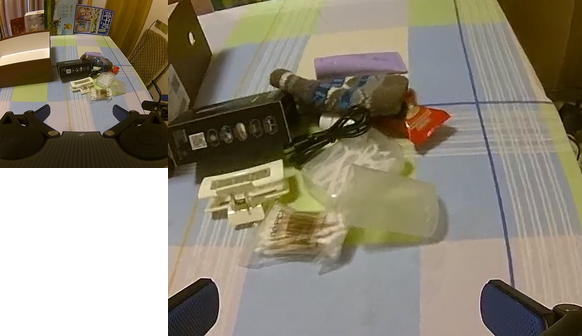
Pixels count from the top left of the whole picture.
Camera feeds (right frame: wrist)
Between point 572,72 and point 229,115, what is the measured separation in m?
0.90

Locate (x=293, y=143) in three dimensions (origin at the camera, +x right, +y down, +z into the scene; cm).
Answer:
(-8.0, -2.5, 38.7)

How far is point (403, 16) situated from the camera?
0.58 metres

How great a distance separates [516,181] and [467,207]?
57 millimetres

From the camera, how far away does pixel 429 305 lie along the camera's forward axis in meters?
0.29

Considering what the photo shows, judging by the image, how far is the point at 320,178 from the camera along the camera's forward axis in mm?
358

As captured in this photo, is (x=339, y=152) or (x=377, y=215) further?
(x=339, y=152)

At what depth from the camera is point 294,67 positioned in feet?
1.70

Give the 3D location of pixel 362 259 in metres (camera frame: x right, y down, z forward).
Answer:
(-0.010, 0.076, 0.326)

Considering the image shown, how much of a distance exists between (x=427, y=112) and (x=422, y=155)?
0.146 ft

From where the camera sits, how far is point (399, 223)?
0.32m

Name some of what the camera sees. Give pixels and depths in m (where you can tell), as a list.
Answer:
- black carton (231, 133): 0.370 m
- clear cup (394, 207)
- purple pack (359, 64): 0.476 m
- white clip (244, 191): 0.344 m
- grey sock (346, 93): 0.393 m
- red packet (424, 123): 0.395 m

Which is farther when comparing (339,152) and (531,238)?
(339,152)

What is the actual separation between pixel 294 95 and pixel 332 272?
18.9 cm

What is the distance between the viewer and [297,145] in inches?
15.18

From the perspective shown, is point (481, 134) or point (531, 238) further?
point (481, 134)

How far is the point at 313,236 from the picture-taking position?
1.042ft

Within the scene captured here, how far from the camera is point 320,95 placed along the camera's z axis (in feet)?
1.30
